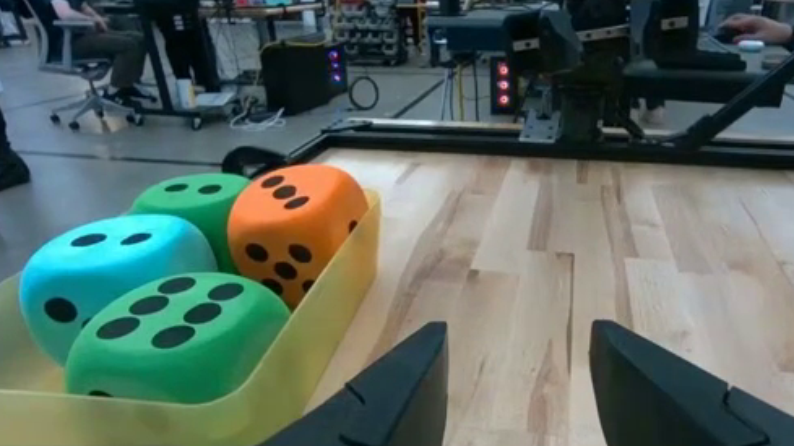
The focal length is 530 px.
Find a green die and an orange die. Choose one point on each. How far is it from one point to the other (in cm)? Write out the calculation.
Green die: pixel (195, 197), depth ≈ 38.4 cm
Orange die: pixel (299, 210), depth ≈ 35.4 cm
Offset in the image plane ≈ 8.8 cm
Depth offset = 38.4 - 35.4 = 3.0 cm
Straight-line distance = sqrt(offset in the image plane^2 + depth offset^2) = sqrt(8.8^2 + 3.0^2) = 9.3 cm
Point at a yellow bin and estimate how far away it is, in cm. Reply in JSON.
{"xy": [13, 412], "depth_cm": 22.5}
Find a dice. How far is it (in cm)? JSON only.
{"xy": [130, 250], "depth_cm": 30.5}
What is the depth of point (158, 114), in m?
4.569
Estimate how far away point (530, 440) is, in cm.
28.4
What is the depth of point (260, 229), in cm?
35.1
